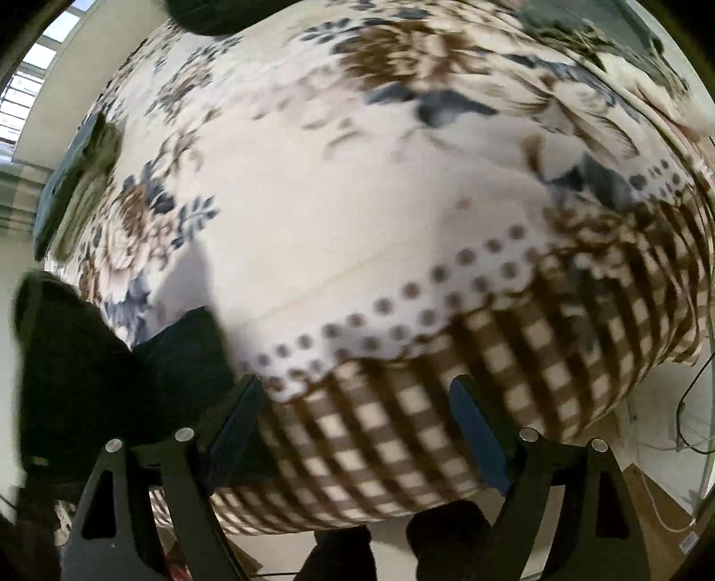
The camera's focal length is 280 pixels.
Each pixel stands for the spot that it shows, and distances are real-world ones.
straight-line distance pixel column 228, row 225 to pixel column 235, row 250 ... 21 mm
pixel column 228, row 225 distance from viewpoint ... 174 mm
depth at pixel column 285, row 295 ... 162 mm
est. distance pixel column 495, row 87 to pixel column 410, row 207 ... 117 mm
3D dist pixel column 350, row 160 to pixel column 285, row 295 ... 95 mm
